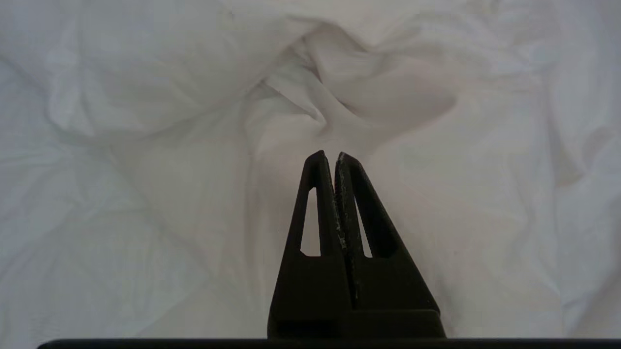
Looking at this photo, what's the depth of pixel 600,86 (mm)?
about 331 mm
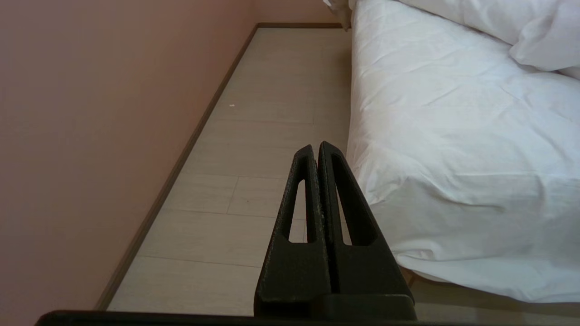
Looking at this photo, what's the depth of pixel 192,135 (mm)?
about 1408 mm
